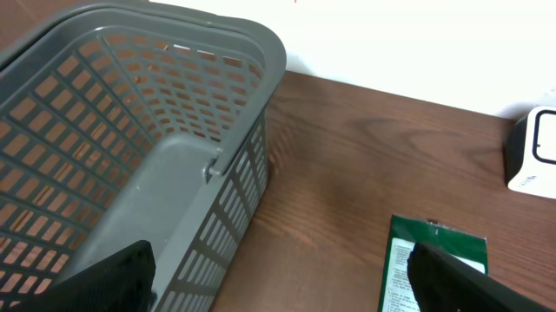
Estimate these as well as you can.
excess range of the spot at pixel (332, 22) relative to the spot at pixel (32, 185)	155 mm
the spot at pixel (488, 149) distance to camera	506 mm
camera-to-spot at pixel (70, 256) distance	433 mm
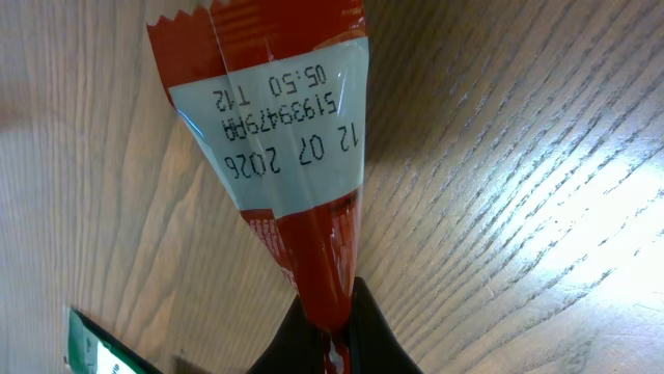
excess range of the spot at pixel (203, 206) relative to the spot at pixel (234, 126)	116 mm
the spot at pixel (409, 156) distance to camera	129 mm
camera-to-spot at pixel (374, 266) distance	154 mm
